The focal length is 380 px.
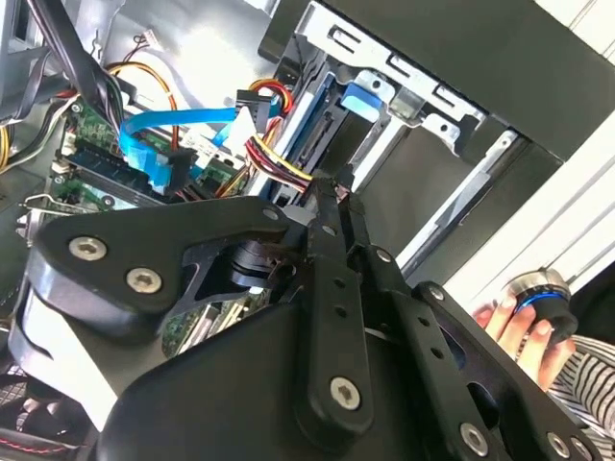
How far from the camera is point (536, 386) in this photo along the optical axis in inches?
3.64

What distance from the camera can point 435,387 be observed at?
7.2 centimetres

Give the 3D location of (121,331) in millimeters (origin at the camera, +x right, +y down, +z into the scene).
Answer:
(-32, 18, 65)

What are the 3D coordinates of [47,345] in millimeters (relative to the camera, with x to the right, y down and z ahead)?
(-48, 22, 70)

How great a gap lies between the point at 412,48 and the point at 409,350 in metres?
0.106

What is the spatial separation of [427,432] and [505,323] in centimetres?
38.7

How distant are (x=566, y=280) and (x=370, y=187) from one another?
0.263 meters

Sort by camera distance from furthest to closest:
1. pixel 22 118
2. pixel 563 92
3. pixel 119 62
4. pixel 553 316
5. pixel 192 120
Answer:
pixel 553 316 → pixel 119 62 → pixel 22 118 → pixel 192 120 → pixel 563 92

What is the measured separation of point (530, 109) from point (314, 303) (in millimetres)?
124

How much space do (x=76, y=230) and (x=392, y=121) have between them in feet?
0.444

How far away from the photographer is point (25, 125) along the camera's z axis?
32.0 centimetres

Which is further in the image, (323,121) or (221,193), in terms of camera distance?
(221,193)

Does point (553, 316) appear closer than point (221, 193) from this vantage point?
No

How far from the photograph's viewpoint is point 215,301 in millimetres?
108

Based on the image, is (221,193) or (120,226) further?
(221,193)

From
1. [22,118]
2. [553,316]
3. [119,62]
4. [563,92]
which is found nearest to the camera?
[563,92]

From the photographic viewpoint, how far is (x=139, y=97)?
1.016ft

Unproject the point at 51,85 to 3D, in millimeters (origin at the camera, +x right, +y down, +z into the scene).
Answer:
(-174, -98, 258)

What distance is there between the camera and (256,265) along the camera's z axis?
10.9 centimetres

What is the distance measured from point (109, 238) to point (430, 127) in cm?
13.9

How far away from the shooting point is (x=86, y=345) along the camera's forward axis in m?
0.064

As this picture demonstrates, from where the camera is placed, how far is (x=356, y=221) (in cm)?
14.4

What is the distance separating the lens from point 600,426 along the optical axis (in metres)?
0.646
